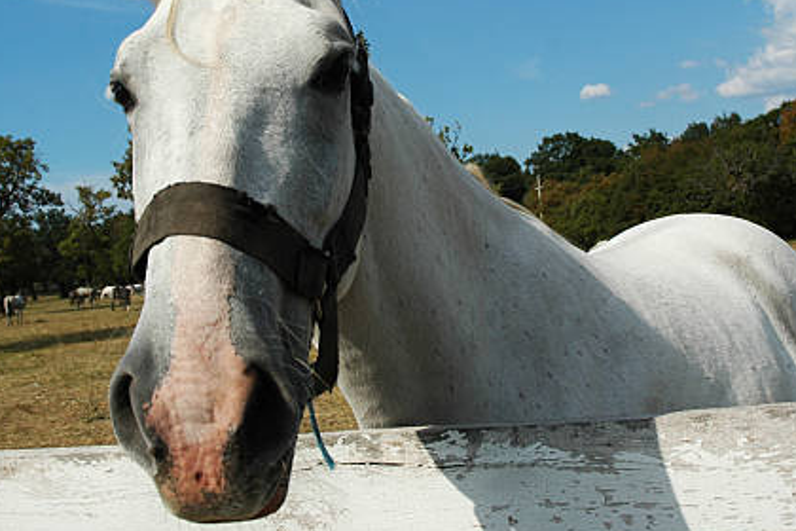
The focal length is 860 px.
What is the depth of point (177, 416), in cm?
69.6
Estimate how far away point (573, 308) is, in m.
1.169
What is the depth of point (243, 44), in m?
0.850
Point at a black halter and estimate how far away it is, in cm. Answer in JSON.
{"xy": [273, 230], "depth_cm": 78.7}
